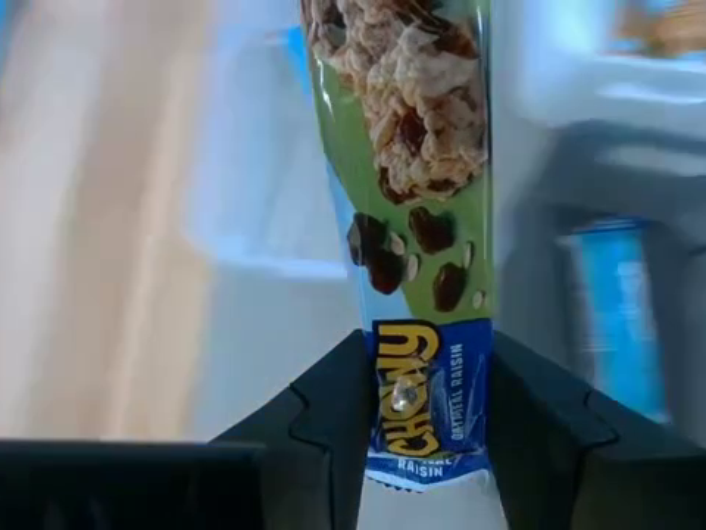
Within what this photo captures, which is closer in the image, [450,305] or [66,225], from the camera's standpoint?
[450,305]

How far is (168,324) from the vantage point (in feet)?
0.902

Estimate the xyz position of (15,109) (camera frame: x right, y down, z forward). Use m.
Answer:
(-0.212, -0.097, 0.302)

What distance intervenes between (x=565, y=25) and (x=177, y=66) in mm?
263

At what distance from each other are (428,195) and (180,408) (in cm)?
23.2

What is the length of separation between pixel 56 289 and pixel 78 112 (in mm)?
113

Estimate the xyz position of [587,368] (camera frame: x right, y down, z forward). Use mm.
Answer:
(134, 59, 267)

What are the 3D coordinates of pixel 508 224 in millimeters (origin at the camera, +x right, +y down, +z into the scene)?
(96, -25, 293)

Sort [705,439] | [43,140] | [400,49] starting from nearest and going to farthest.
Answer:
[400,49] → [705,439] → [43,140]

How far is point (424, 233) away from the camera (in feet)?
0.273

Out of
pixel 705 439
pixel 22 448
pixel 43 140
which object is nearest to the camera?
pixel 22 448

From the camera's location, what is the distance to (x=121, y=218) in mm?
288

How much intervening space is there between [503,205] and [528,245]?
0.096 feet

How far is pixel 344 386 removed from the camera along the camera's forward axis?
77mm

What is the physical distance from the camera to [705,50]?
29.0 centimetres

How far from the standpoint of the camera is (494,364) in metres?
0.086

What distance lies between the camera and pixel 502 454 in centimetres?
8.3

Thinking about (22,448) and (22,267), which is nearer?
(22,448)

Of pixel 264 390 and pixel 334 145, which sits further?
pixel 264 390

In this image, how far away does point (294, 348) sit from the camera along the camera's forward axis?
27.4 centimetres

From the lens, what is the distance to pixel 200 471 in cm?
3.5

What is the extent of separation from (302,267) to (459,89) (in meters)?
0.213

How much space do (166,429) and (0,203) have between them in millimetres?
169
